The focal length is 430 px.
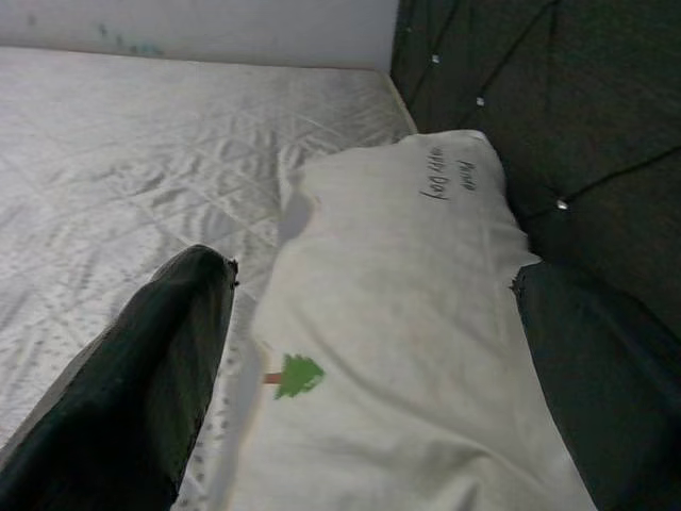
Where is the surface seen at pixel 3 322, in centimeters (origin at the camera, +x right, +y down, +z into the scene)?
(-40.5, 8.5, 51.6)

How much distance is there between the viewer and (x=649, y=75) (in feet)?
1.228

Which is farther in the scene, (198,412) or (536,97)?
(536,97)

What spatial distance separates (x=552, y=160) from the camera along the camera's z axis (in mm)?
508

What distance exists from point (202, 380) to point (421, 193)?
0.434 metres

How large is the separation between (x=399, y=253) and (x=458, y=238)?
0.066m

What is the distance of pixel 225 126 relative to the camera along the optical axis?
3.147ft

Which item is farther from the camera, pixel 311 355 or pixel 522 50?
pixel 522 50

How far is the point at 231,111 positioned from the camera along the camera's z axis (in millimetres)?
1019

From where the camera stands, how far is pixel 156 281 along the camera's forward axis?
3.12 inches

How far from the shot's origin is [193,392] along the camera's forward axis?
0.079 metres

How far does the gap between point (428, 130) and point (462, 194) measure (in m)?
0.482

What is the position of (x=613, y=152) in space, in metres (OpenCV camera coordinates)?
(0.260, -0.094, 0.414)

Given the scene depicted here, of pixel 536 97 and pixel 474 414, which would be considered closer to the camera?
pixel 474 414

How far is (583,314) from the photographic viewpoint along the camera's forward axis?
7.6 cm

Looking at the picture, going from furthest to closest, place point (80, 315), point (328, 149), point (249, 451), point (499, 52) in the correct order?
1. point (328, 149)
2. point (499, 52)
3. point (80, 315)
4. point (249, 451)

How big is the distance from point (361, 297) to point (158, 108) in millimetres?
852

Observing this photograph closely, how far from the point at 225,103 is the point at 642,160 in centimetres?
90.6

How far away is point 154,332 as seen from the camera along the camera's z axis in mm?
66

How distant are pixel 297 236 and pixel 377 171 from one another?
0.454 ft

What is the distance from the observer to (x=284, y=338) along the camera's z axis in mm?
383

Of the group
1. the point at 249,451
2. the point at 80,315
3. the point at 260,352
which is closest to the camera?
the point at 249,451

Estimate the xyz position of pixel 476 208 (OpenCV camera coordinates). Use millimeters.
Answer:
(151, -48, 486)
